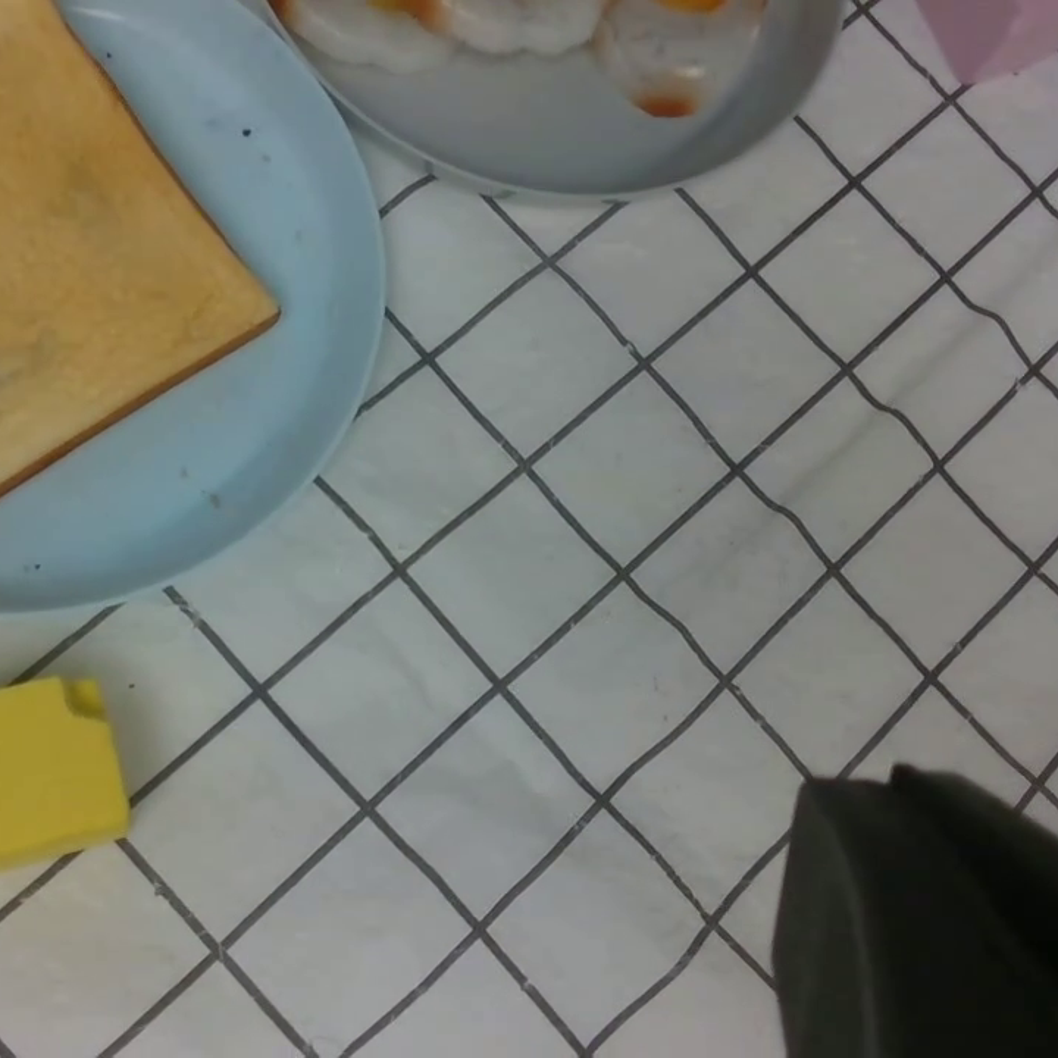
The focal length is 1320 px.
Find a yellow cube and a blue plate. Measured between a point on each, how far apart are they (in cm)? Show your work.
Yellow cube: at (36, 783), depth ≈ 28.5 cm
Blue plate: at (172, 482), depth ≈ 34.0 cm
Gap across the image ≈ 7.0 cm
Depth gap = 34.0 − 28.5 = 5.5 cm
Straight-line distance = √(gap across the image² + depth gap²) = √(7.0² + 5.5²) = 8.9 cm
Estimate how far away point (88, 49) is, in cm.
34.1
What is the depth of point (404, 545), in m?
0.35
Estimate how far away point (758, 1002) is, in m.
0.34
